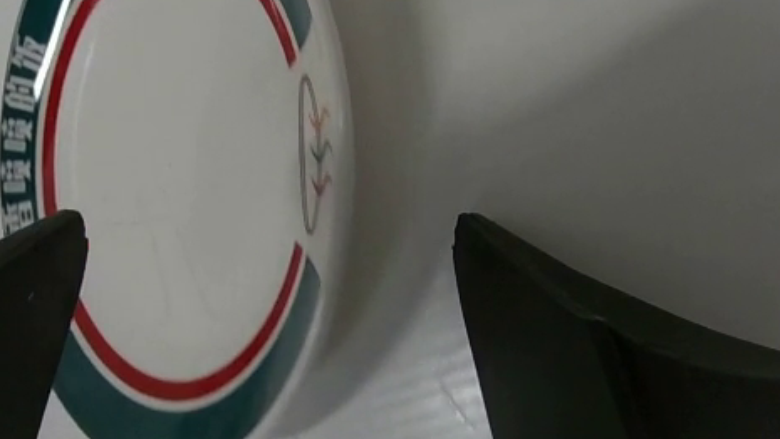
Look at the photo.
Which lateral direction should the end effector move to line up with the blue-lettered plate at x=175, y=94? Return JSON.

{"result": "left"}

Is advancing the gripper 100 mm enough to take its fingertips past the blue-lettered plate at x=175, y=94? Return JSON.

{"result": true}

